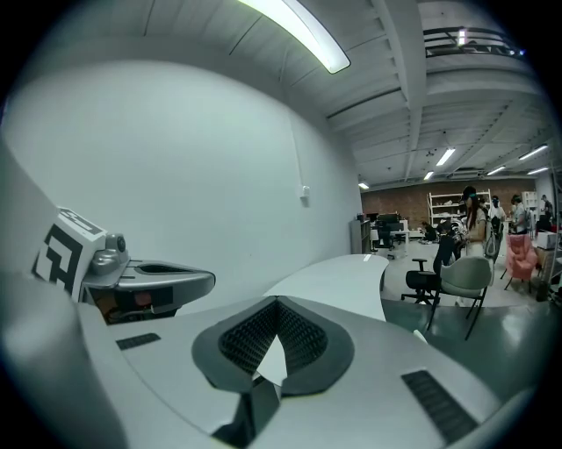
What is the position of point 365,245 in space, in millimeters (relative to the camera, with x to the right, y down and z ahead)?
(1373, 255, 1898)

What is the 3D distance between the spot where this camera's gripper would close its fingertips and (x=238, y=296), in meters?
0.61

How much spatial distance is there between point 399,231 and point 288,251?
3991 mm

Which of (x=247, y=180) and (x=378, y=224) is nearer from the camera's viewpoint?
(x=247, y=180)

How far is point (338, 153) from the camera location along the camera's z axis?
1.62 meters

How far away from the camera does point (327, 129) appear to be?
4.759 ft

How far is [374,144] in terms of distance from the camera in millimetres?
2115

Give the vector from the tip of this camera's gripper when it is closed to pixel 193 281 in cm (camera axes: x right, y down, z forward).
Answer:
(-8.6, 0.4, 1.9)

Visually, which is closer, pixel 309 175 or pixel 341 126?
pixel 309 175

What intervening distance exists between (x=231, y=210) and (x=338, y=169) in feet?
4.98

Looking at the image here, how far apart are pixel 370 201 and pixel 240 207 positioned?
573.5 cm

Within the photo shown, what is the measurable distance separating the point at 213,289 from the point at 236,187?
50.0 centimetres

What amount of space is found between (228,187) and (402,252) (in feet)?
16.25

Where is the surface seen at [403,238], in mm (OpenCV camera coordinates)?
(4477, 326, 3779)

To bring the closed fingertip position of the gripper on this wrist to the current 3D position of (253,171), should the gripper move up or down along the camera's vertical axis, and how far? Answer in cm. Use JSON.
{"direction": "up", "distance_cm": 37.5}

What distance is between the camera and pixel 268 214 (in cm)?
76.7

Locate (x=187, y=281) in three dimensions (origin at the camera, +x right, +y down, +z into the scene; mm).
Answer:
(-96, 54, 118)

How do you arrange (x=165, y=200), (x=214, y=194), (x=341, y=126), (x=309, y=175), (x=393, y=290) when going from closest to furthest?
(x=165, y=200)
(x=214, y=194)
(x=309, y=175)
(x=341, y=126)
(x=393, y=290)

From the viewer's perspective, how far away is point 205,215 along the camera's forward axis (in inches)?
21.04

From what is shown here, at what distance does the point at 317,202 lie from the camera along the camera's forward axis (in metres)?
1.14

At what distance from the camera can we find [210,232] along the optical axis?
1.790 feet

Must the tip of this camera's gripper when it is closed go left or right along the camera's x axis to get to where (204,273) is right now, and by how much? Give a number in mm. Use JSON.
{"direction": "left", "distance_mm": 86}

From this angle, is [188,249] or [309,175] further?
[309,175]

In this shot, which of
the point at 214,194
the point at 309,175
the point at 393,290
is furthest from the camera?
the point at 393,290

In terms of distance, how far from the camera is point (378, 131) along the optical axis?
1.70m

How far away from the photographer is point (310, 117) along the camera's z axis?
118.5 centimetres

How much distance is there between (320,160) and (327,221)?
63.2 cm
